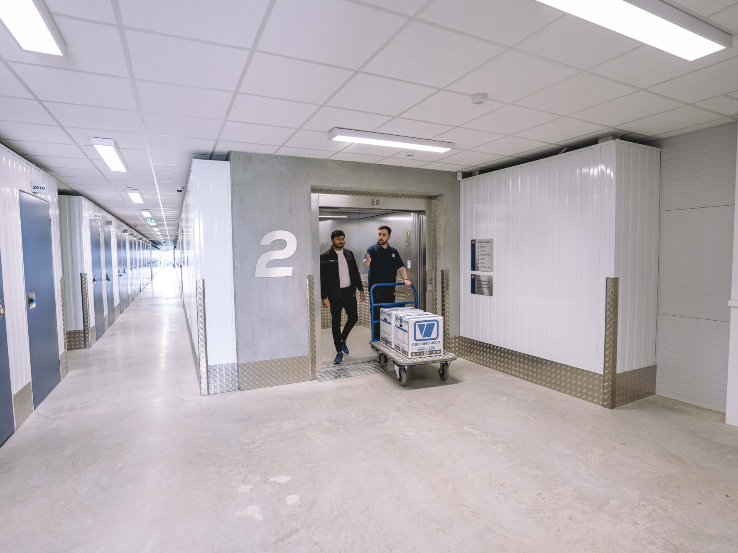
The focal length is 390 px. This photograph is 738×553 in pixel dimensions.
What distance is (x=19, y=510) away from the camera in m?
2.63

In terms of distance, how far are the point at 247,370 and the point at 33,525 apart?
2.61 metres

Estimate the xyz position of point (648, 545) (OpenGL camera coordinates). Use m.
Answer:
(1.62, -1.56, -2.22)

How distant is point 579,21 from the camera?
7.14ft

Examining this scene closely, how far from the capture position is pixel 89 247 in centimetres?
793

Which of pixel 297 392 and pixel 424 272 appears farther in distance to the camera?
pixel 424 272

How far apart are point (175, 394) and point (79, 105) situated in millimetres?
3344

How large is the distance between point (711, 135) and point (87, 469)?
6.72 metres

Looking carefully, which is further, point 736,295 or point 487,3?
point 736,295

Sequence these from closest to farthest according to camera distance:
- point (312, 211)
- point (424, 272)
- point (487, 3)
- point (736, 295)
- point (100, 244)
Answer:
point (487, 3) < point (736, 295) < point (312, 211) < point (424, 272) < point (100, 244)

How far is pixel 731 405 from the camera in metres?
3.75

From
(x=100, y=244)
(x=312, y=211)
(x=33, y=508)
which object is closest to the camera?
(x=33, y=508)

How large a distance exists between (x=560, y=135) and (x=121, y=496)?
5.21 metres

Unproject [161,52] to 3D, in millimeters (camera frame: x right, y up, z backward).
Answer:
(-1321, 1425, -2474)

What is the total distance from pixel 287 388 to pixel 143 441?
1775mm

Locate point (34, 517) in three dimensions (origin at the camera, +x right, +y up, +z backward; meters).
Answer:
(-2.19, -1.58, -2.55)

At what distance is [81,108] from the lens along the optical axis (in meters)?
3.36

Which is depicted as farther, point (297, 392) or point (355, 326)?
point (355, 326)

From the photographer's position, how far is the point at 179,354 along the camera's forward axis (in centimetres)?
699

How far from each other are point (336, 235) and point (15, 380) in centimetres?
419

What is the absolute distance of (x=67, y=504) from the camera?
8.83 ft

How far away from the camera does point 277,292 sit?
5.13 m

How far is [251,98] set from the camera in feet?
10.5
